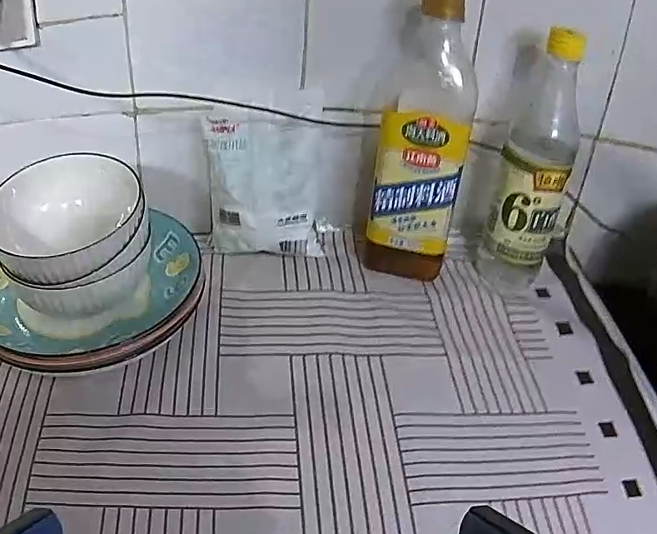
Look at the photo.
**Pixel (493, 116): less than 40 cm from camera? Yes or no?**
no

**Is pixel (564, 526) in front of pixel (621, 142), as seen from the camera? Yes or no?**
yes

**I'm trying to figure out if pixel (316, 441) or pixel (67, 87) is closer to the camera. Which? Reply in plain English.**
It's pixel (316, 441).

